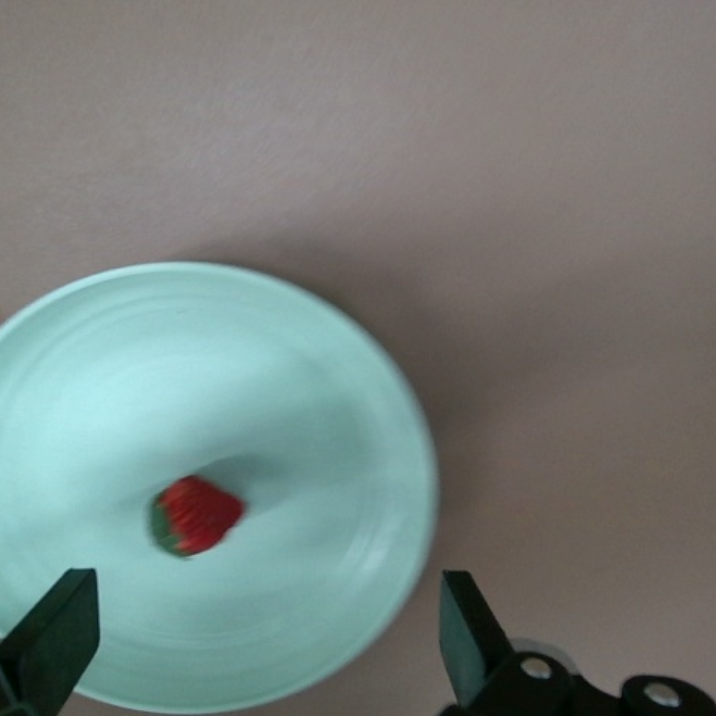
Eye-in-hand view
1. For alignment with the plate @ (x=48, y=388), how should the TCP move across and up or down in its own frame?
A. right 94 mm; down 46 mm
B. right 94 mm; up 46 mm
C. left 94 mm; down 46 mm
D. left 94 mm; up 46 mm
D
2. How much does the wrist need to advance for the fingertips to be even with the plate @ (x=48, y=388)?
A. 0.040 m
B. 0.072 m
B
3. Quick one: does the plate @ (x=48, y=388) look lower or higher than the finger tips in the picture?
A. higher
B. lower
A
